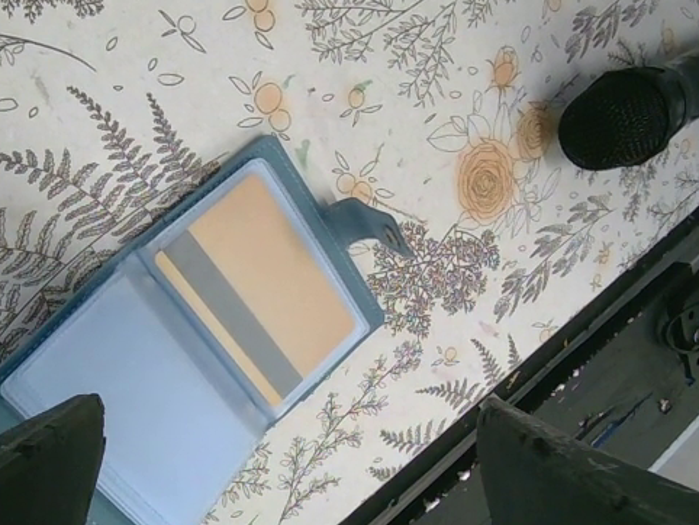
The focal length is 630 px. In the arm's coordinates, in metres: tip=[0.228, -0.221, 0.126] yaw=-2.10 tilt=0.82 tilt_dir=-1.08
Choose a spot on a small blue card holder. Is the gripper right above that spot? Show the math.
Small blue card holder: at (340, 224)
Going straight down, the gripper lands at: (158, 336)
Gap right in the picture: about 0.083 m
Gap up in the picture: about 0.040 m
Picture right, in the arm's axes = (cos(yaw), sin(yaw)) = (cos(-2.10), sin(-2.10)) = (-0.505, -0.863)
Picture up, in the arm's axes = (-sin(yaw), cos(yaw)) = (0.863, -0.505)
Move = gap right * picture right + gap up * picture up = 0.083 * (-0.505, -0.863) + 0.040 * (0.863, -0.505) = (-0.007, -0.092) m
Target = tip + move = (0.228, -0.221) + (-0.007, -0.092) = (0.221, -0.313) m
Length of the move = sqrt((-0.007)^2 + (-0.092)^2) = 0.092 m
Lined up (within 0.02 m)? 0.092 >= 0.02, so no
